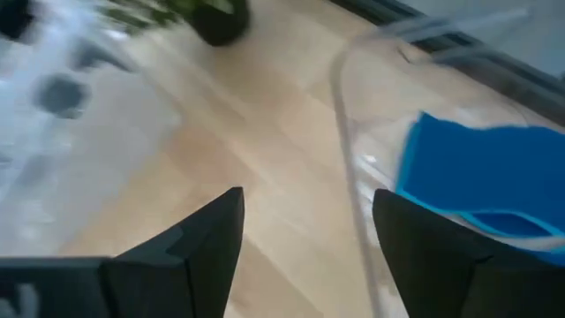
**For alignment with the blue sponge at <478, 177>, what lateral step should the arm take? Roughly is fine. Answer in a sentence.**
The lateral move that lines the hand up with the blue sponge at <478, 177> is 13 cm to the right.

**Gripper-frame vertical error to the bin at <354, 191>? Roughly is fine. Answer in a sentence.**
The TCP, moving up or down in gripper coordinates to center on the bin at <354, 191>, needs to go 6 cm down.

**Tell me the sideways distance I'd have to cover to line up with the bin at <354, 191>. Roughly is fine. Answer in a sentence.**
Compared with the fingertips, the bin at <354, 191> sits off to the side by 5 cm to the right.

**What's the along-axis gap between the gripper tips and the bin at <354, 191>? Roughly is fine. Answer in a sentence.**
In the pointing direction, the distance still to close between the jaws and the bin at <354, 191> is 12 cm.

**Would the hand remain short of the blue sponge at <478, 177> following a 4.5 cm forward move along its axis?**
yes

